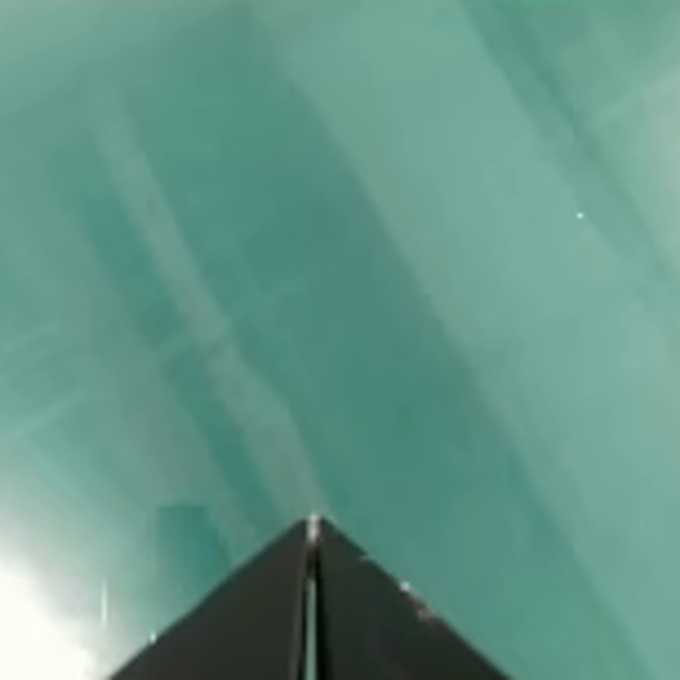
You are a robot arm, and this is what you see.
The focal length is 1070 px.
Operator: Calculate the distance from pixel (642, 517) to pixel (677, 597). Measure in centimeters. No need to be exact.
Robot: ~4cm
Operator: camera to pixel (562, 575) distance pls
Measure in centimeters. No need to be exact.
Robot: Looks like 44cm.
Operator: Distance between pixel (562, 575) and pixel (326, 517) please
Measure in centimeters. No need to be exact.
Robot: approx 10cm
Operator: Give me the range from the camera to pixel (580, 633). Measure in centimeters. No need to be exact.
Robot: About 44cm.
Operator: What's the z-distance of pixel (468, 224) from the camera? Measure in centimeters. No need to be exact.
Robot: Its depth is about 47cm.
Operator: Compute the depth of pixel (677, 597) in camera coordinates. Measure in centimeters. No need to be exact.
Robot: Estimated at 45cm.
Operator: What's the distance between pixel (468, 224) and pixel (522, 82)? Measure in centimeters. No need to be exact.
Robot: Roughly 7cm.
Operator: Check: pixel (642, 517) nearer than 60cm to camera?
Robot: Yes
